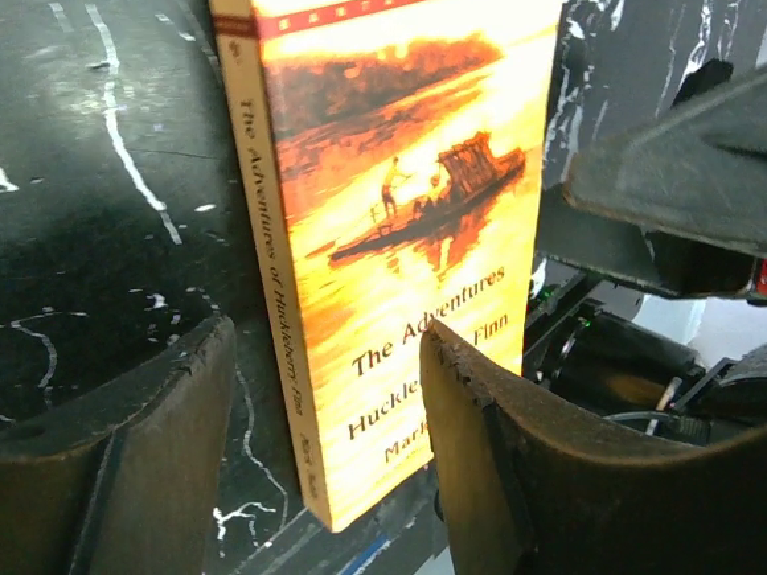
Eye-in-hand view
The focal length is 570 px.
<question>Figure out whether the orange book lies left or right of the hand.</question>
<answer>Right.</answer>
